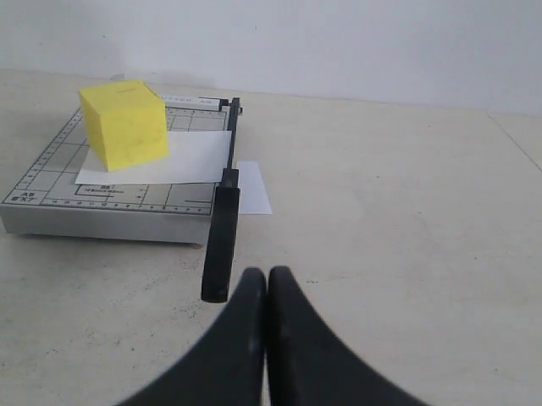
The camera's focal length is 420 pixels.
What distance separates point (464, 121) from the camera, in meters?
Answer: 0.653
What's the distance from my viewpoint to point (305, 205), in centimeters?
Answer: 44.4
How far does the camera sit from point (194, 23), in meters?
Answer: 0.616
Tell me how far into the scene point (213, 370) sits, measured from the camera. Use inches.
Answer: 2.7
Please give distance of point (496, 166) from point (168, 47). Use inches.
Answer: 19.4
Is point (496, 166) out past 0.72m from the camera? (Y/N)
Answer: N.
